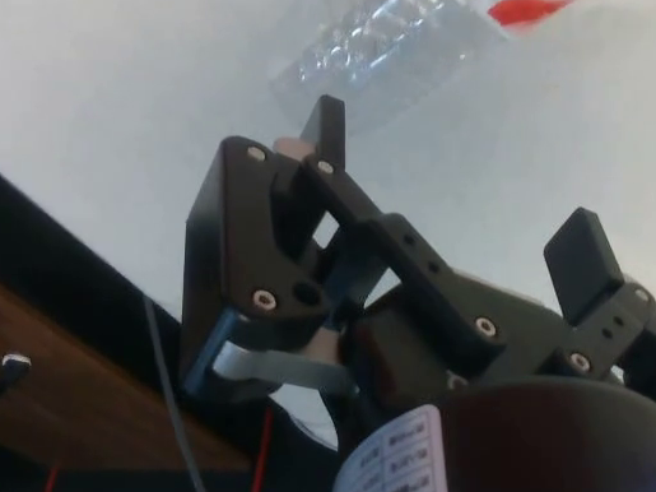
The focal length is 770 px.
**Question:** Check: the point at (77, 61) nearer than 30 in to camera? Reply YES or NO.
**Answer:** YES

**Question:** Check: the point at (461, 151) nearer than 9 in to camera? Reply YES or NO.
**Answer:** NO

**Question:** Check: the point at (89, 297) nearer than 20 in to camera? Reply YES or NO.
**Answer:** NO

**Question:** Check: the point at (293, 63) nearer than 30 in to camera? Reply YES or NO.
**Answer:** YES

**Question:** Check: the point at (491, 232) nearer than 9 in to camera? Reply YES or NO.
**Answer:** NO

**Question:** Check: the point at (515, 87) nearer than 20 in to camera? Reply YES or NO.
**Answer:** YES

